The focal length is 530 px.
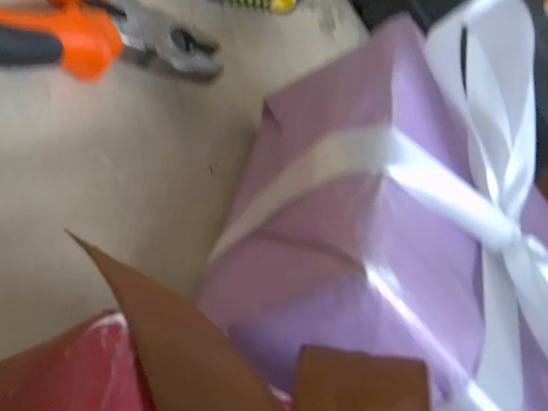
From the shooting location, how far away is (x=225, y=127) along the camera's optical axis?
9.96 inches

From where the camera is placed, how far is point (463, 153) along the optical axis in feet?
0.643

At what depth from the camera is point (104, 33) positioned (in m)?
0.193

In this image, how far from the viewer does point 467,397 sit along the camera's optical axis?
153mm

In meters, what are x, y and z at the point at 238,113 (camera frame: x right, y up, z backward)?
(-0.020, 0.040, -0.265)

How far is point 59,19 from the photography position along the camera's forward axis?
7.02 inches

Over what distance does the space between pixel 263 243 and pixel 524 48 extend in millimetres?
107

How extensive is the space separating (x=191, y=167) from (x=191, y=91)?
39 mm

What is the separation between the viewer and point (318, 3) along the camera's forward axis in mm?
379

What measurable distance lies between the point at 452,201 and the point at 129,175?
0.109m

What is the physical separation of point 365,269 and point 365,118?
61 mm

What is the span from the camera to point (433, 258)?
15.9 centimetres

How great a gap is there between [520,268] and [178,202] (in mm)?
119

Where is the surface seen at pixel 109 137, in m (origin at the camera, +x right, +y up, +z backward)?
(-0.064, 0.024, -0.198)

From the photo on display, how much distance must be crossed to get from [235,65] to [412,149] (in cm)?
13.2

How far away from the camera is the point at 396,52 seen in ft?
0.670

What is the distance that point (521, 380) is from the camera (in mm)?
168

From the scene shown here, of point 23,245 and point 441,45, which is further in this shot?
point 441,45

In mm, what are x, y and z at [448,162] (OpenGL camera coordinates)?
(52, 11, -188)
